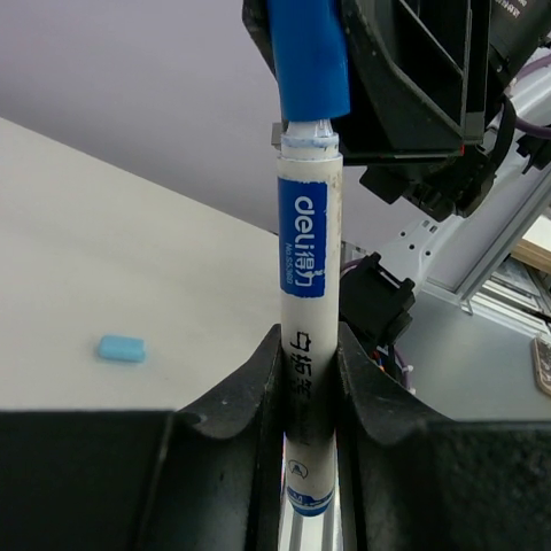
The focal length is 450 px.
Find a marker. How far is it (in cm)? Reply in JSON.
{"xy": [310, 161], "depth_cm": 9.4}
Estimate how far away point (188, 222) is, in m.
0.68
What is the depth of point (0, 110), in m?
0.75
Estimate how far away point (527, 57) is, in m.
0.24
